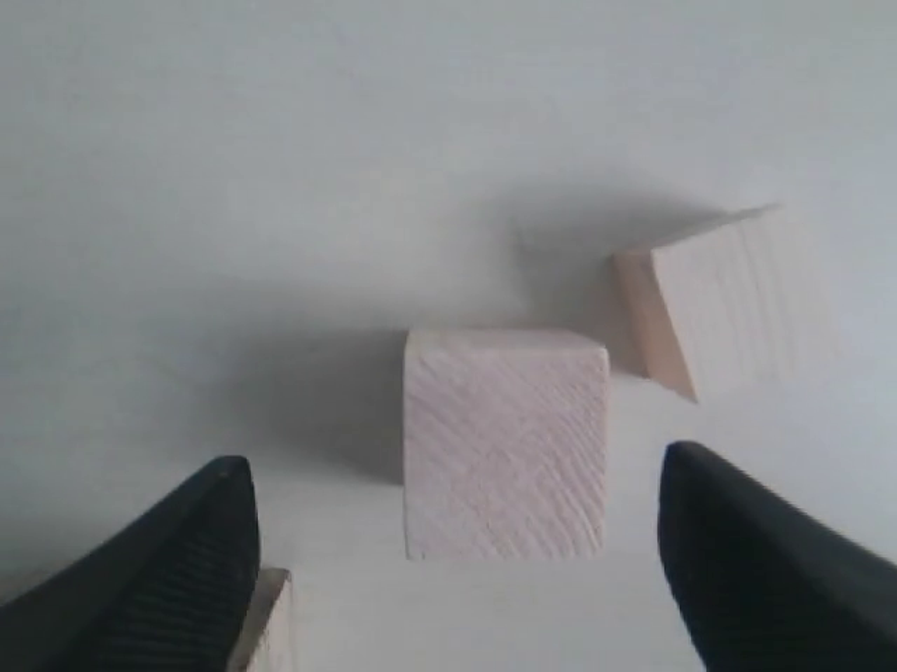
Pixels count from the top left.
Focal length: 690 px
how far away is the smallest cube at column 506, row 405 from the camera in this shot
16.2 centimetres.

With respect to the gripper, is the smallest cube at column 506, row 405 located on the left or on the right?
Right.

